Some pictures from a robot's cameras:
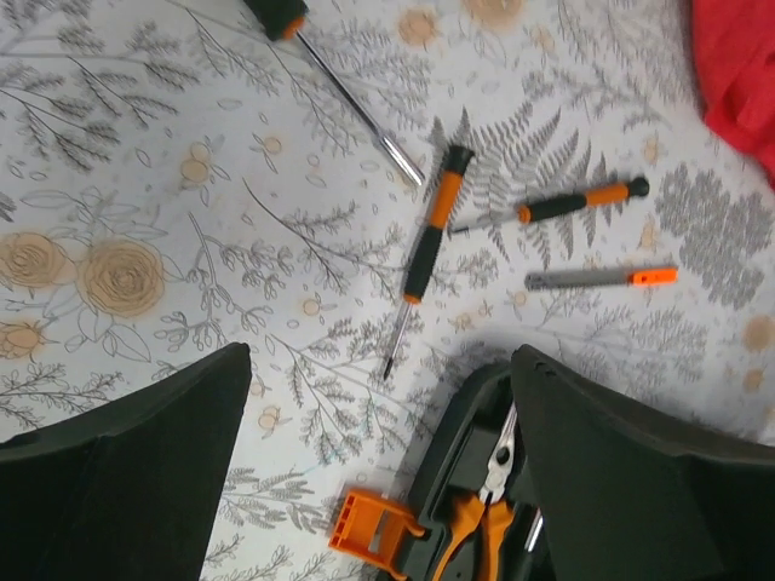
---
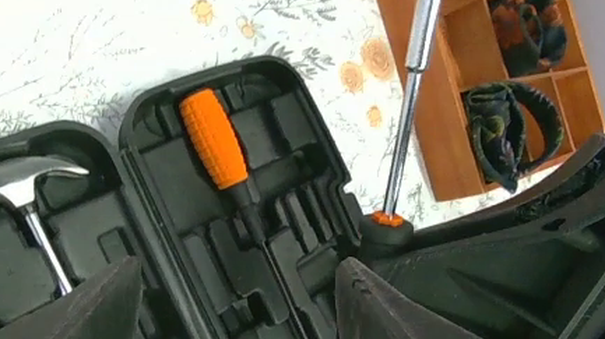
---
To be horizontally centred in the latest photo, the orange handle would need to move right.
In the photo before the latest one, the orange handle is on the right.
